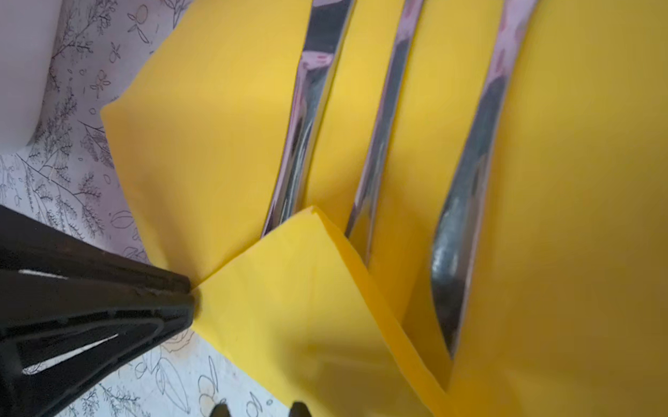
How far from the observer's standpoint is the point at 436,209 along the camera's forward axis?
0.332 feet

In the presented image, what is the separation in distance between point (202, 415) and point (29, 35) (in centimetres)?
20.8

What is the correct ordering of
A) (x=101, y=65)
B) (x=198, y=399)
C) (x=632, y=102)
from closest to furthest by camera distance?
(x=632, y=102) < (x=198, y=399) < (x=101, y=65)

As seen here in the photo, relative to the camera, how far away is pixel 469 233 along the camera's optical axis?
9.3 centimetres

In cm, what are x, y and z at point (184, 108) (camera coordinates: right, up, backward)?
(-6.2, 3.9, -14.1)

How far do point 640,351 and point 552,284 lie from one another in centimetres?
1.8

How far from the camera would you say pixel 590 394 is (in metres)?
0.090

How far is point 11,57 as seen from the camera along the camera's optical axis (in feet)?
0.547

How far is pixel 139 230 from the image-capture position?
156mm

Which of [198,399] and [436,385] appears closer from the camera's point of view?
[436,385]

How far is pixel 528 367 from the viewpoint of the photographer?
0.094 meters

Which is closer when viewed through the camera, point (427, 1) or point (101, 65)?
point (427, 1)

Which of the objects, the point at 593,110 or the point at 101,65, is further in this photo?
the point at 101,65

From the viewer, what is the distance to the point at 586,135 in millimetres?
90

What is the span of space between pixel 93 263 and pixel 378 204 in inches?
3.75

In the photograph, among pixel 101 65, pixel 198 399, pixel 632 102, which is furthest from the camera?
pixel 101 65

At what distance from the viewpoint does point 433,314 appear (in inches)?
3.96

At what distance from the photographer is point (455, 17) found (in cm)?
9.9

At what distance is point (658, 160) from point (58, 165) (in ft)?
0.830

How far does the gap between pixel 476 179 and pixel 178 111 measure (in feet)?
0.374

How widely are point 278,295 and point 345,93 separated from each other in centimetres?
6.0

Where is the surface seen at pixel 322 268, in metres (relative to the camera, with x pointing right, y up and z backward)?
(-0.004, -0.015, -0.098)

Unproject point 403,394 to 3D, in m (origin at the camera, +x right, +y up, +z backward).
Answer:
(0.016, -0.043, -0.093)
